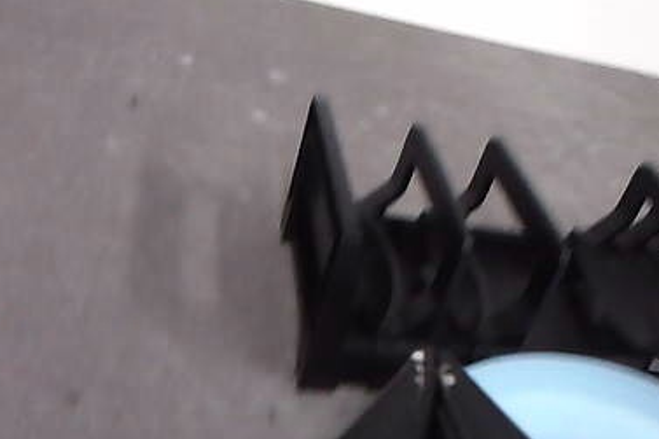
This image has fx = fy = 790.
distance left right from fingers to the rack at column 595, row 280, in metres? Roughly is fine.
Right: 0.09 metres
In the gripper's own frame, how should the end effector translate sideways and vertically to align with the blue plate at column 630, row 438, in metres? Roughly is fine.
Right: 0.09 metres, down: 0.15 metres
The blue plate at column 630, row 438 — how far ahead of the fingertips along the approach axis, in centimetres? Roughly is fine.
Roughly 19 centimetres
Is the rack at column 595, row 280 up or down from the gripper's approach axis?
Down
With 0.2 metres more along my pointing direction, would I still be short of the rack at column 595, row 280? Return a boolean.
True
